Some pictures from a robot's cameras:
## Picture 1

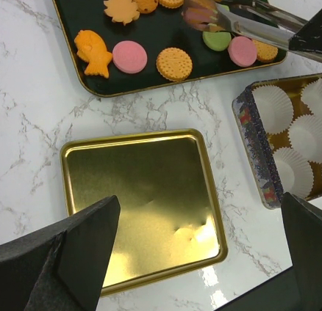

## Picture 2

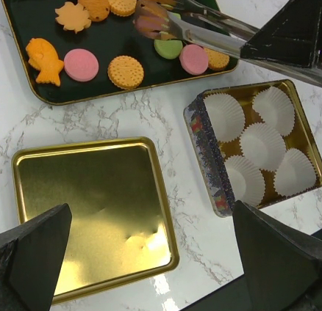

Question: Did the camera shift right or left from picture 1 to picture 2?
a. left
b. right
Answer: b

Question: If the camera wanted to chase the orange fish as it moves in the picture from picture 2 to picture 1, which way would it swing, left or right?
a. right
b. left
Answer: a

